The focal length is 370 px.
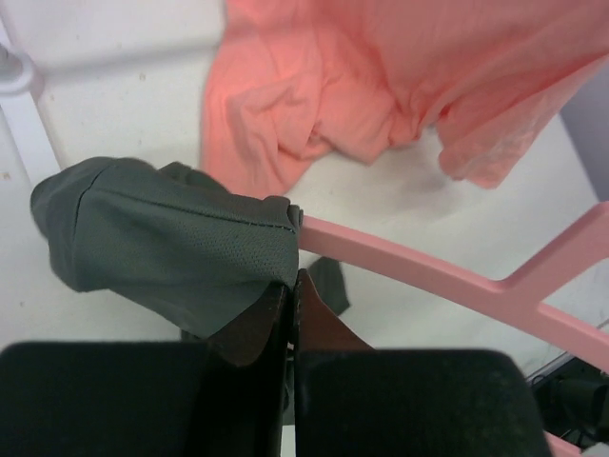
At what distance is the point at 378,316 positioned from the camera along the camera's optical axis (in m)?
0.470

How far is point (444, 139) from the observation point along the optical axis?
0.453 m

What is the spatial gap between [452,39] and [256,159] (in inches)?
9.45

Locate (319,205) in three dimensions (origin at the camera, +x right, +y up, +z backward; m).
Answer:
(0.011, 0.034, -0.476)

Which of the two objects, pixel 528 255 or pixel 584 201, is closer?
pixel 528 255

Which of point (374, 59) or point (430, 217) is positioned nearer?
point (374, 59)

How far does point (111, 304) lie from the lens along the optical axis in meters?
0.386

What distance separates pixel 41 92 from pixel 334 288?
15.61 inches

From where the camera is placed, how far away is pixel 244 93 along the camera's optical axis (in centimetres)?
44.4

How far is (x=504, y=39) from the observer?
12.97 inches

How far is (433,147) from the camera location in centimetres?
54.5

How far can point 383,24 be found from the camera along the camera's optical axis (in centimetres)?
41.5

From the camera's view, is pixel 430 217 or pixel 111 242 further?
pixel 430 217

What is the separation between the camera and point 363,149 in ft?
1.587

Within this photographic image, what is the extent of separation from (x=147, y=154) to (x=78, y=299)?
173mm

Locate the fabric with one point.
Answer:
(172, 238)

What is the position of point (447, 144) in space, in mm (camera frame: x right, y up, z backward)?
(166, 105, -447)

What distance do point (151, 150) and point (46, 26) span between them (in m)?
0.184
